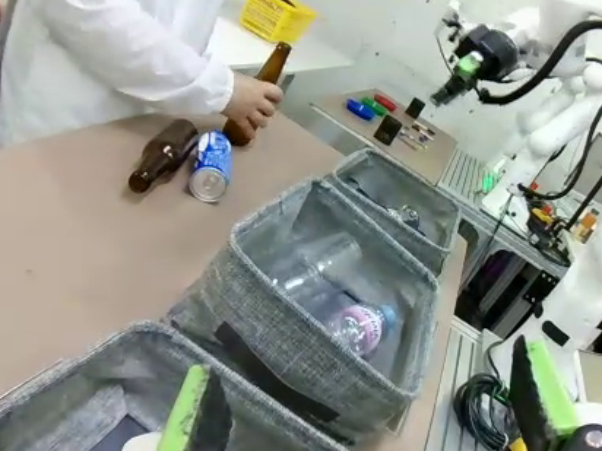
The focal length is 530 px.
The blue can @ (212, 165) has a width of 5 cm.
